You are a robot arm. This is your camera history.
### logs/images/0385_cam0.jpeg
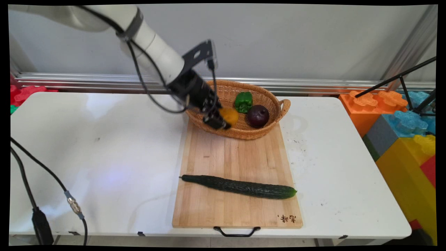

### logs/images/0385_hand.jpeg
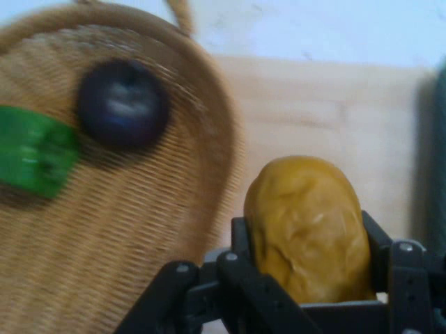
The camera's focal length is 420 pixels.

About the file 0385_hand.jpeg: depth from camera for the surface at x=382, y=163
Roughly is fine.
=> About 15 in.
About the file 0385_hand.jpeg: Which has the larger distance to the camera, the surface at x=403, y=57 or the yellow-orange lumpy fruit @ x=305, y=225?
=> The surface at x=403, y=57.
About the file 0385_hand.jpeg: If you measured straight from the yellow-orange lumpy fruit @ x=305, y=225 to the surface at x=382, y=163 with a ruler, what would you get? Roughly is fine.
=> About 10 in.
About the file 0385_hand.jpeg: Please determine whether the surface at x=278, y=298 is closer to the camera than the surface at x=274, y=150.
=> Yes.
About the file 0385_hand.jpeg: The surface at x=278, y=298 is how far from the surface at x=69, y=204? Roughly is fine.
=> About 12 in.
